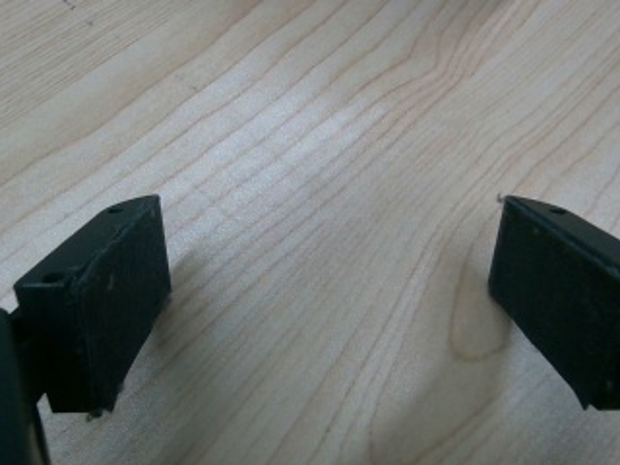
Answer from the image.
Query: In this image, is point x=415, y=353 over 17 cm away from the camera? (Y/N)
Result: N
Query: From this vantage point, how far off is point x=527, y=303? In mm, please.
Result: 85
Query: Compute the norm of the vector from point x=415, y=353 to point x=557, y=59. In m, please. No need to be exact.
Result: 0.11
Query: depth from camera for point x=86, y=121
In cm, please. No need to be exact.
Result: 12
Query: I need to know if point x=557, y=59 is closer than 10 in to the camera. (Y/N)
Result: Y
